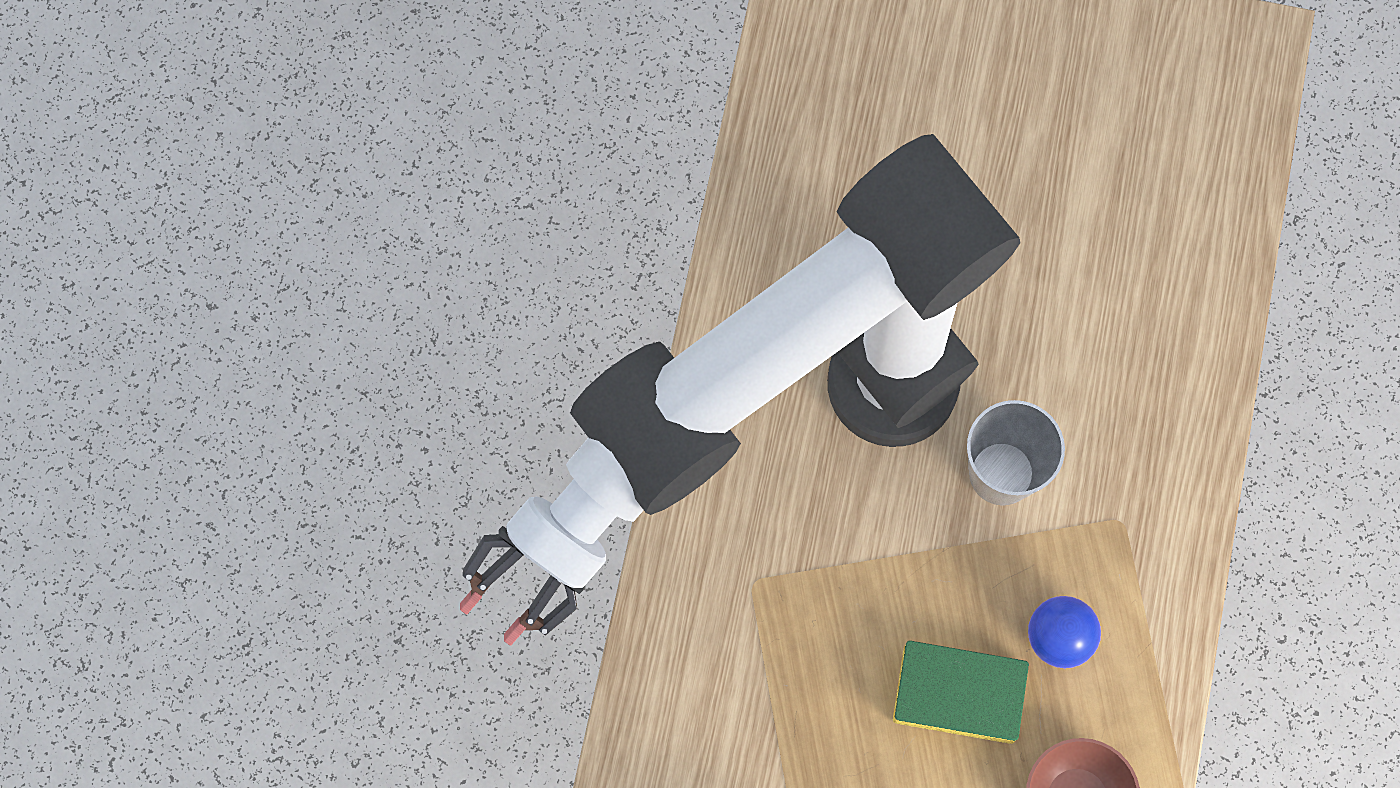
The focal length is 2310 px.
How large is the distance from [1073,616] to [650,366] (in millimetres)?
509

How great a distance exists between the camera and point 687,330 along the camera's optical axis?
2251mm

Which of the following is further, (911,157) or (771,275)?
(771,275)

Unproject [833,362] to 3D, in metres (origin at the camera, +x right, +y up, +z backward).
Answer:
(0.128, 0.030, -2.207)

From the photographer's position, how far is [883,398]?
2.097 meters

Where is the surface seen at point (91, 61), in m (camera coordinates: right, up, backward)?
(-0.793, 0.433, -3.004)

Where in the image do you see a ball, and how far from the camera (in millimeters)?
(1064, 632), 2106 millimeters

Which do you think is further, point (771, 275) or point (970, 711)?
point (771, 275)

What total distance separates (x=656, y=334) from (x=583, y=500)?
1036mm

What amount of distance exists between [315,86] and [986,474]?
3.939 feet

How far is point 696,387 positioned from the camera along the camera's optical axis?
1.828 m

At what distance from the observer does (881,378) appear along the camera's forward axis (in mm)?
2088

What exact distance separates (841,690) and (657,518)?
239 millimetres

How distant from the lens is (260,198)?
9.691 ft

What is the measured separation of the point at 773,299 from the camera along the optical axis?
5.898ft

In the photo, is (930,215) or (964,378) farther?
(964,378)

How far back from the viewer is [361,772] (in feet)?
9.068

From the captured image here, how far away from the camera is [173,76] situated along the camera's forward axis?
2.998 metres
